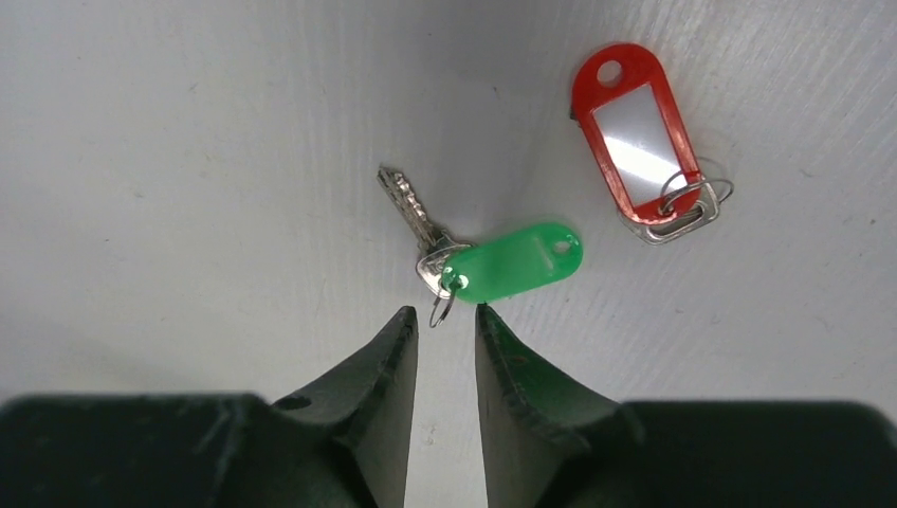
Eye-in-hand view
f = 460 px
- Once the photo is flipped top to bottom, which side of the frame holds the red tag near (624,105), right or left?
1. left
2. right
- 2
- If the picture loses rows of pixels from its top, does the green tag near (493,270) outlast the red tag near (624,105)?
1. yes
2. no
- 1
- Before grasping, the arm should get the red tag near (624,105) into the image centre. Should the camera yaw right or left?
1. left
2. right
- 2
